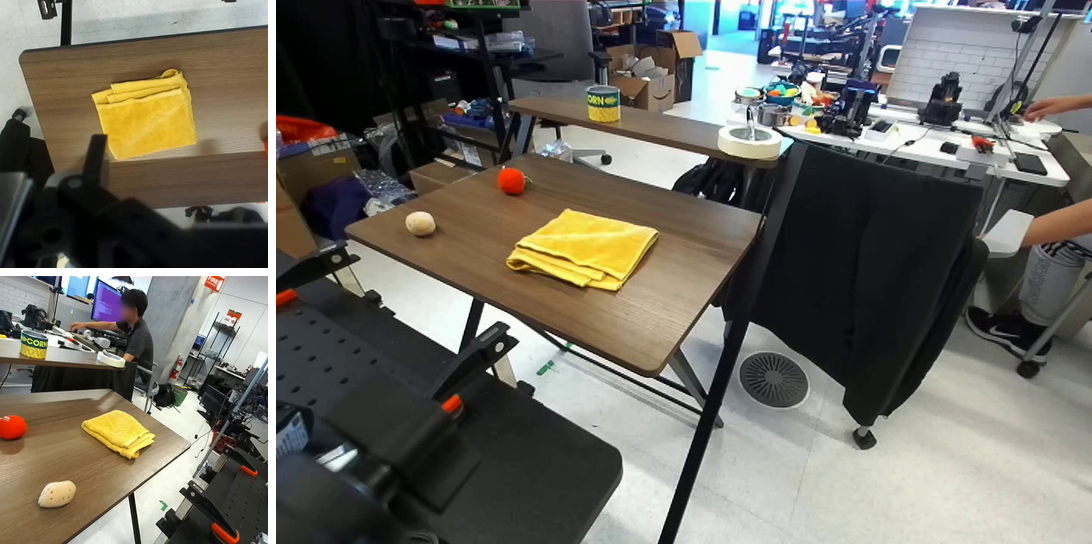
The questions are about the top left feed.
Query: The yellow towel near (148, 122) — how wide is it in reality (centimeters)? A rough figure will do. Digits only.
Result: 19
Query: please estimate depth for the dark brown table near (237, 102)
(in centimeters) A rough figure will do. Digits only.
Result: 71
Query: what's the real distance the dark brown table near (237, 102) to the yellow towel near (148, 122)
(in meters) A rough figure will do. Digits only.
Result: 0.18
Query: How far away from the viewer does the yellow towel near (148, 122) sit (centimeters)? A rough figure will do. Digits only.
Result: 71
